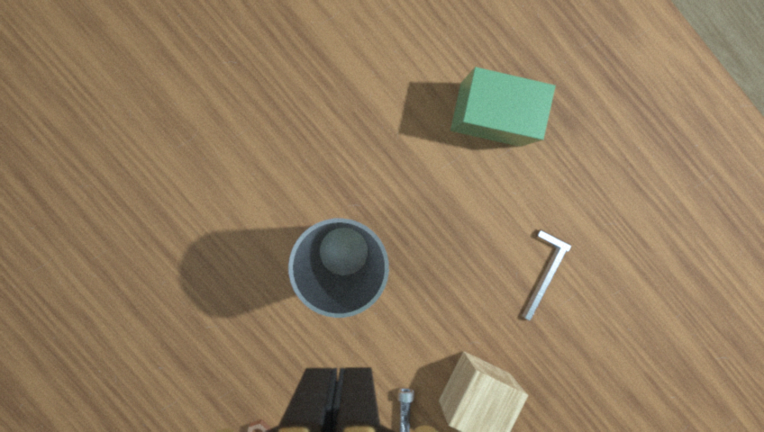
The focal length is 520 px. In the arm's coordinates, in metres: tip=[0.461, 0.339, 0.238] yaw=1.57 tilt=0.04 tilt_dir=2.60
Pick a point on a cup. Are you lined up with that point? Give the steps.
Cup: pixel (339, 267)
Spot straight below the gripper: (352, 262)
Offset right in the image: about -0.013 m
Offset up in the image: about -0.004 m
Image right, in the arm's axes = (cos(yaw), sin(yaw)) = (cos(1.57), sin(1.57)) = (0.001, 1.000)
Image up, in the arm's axes = (-sin(yaw), cos(yaw)) = (-1.000, 0.001)
Move = offset right * image right + offset up * image up = -0.013 * (0.001, 1.000) + (-0.004) * (-1.000, 0.001) = (0.004, -0.013) m
Goal = tip + move = (0.461, 0.339) + (0.004, -0.013) = (0.465, 0.326) m
Distance to move = sqrt(0.004^2 + (-0.013)^2) = 0.014 m
Lined up (within 0.02 m)? 0.014 < 0.02, so yes
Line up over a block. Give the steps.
Block: pixel (481, 397)
Spot straight below the gripper: (352, 262)
Offset right in the image: about 0.110 m
Offset up in the image: about -0.110 m
Image right, in the arm's axes = (cos(yaw), sin(yaw)) = (cos(1.57), sin(1.57)) = (0.001, 1.000)
Image up, in the arm's axes = (-sin(yaw), cos(yaw)) = (-1.000, 0.001)
Move = offset right * image right + offset up * image up = 0.110 * (0.001, 1.000) + (-0.110) * (-1.000, 0.001) = (0.110, 0.110) m
Goal = tip + move = (0.461, 0.339) + (0.110, 0.110) = (0.571, 0.449) m
Distance to move = sqrt(0.110^2 + 0.110^2) = 0.156 m
Lined up already (within 0.02 m)? 0.156 >= 0.02, so no
